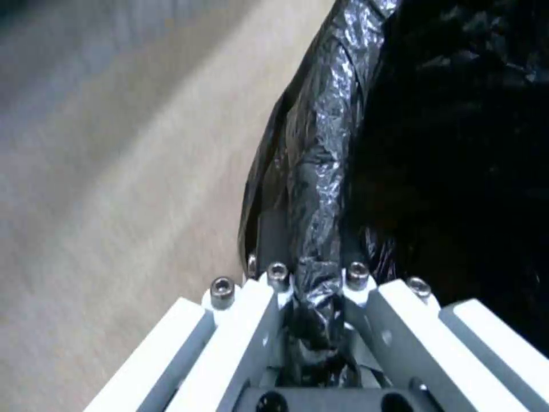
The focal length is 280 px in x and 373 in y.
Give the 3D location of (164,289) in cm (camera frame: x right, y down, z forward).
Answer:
(-15.8, 9.2, 40.6)

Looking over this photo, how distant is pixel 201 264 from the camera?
1.420 feet

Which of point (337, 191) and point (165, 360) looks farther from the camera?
point (337, 191)

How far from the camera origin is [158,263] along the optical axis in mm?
416

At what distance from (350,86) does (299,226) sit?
1.92 inches

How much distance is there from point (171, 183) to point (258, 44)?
329 millimetres

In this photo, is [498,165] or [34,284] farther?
[34,284]

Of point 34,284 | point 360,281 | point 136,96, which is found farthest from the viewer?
point 136,96

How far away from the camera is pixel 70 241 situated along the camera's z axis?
15.37 inches

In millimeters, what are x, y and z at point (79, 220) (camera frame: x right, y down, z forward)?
(-282, 17, 403)

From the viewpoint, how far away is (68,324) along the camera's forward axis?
359 millimetres

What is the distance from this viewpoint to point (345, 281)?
0.308 ft

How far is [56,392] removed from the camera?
33.4 cm

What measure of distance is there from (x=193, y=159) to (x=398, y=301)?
458mm

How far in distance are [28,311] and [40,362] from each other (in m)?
0.051

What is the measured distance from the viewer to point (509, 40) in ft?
0.532

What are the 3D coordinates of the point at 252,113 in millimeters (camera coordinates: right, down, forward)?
(-42, -138, 562)

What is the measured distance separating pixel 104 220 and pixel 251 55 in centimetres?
39.0

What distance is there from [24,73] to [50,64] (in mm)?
32

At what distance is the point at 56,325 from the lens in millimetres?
355

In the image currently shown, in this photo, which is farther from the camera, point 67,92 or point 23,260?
point 67,92

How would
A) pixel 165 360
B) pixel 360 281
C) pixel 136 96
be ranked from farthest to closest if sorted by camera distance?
1. pixel 136 96
2. pixel 360 281
3. pixel 165 360

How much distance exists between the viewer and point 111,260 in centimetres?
39.9
